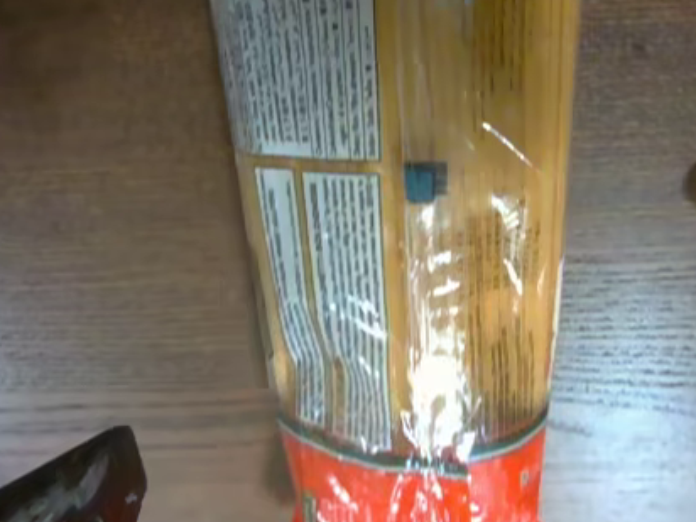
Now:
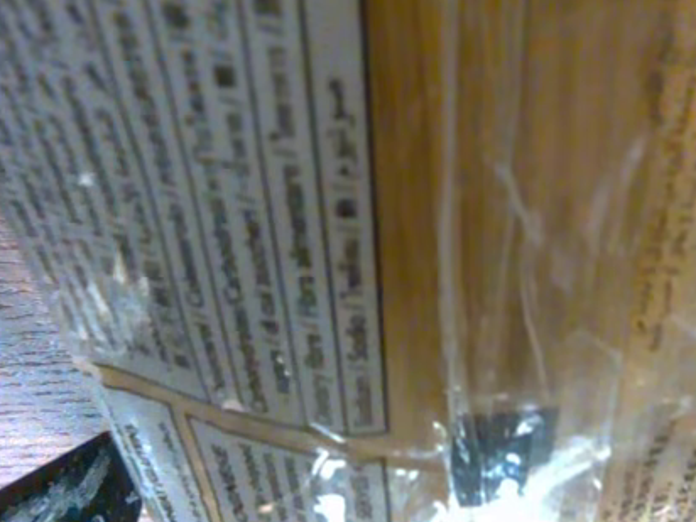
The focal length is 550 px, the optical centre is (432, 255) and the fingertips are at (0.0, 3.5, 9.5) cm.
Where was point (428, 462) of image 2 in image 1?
[395, 176]
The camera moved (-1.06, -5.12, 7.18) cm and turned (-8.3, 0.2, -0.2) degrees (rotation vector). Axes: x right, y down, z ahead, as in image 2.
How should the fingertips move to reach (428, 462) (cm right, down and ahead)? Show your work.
Same point in image 1: (395, 176)
Lens distortion: small
With the camera's turn undone = (395, 176) rotated by (8.3, -0.2, 0.2) degrees = (392, 92)
Parallax in y = 92 - 462 = -370 px
Pixels from centre = 92 - 255 = -163 px
Depth = (focal length * move down - pixels from centre * move ahead) / parallax = (550 * (-5.12) - (-163) * 7.18) / (-370) = (-2816 - (-1170.34)) / (-370) = -1645.66 / (-370) = 4.4 cm
Right of the camera = (x - centre x) * depth / focal length = (428 - 432) * 4.4 / 550 = 0.0 cm
Down from the camera = (y - centre y) * depth / focal length = (462 - 255) * 4.4 / 550 = 1.7 cm
From the fingertips = (right, down, depth) - fingertips = (0.0, 1.7, 4.4) - (0.0, 3.5, 9.5) = (0.0, -1.8, -5.1) cm
Is that point where the fingertips would close? no
